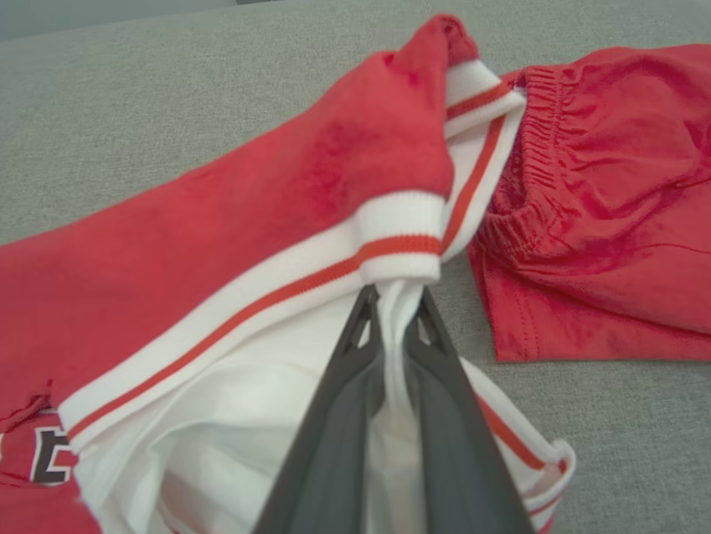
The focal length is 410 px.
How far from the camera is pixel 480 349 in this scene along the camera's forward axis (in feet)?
0.601

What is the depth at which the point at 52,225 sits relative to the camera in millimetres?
237

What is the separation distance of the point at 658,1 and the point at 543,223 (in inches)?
11.77

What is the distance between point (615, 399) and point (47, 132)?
0.358 metres

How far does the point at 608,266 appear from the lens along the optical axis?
162 millimetres

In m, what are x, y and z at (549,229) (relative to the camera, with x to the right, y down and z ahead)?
(0.076, -0.015, 0.157)

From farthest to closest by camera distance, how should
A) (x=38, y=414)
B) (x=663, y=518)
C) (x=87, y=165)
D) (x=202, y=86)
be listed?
(x=202, y=86)
(x=87, y=165)
(x=38, y=414)
(x=663, y=518)

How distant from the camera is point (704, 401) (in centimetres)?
16.4

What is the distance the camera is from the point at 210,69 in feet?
0.947

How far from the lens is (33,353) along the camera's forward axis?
18.3cm

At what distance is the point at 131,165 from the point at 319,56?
143 mm

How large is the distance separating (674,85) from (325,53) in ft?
0.693

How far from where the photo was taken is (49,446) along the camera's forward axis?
174 millimetres

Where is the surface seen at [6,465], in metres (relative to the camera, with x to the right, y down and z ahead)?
(-0.144, 0.082, 0.173)

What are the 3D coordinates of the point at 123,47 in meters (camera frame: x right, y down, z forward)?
(-0.179, -0.170, 0.320)

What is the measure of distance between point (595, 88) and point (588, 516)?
191mm

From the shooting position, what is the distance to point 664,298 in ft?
0.499

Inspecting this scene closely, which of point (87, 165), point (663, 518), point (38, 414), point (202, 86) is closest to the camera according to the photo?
point (663, 518)

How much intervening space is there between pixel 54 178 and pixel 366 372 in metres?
0.263

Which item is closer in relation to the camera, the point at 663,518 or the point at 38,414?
the point at 663,518

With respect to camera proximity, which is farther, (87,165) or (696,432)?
(87,165)

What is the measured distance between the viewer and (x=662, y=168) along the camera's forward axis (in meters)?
0.174

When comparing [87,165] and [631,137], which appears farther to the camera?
[87,165]
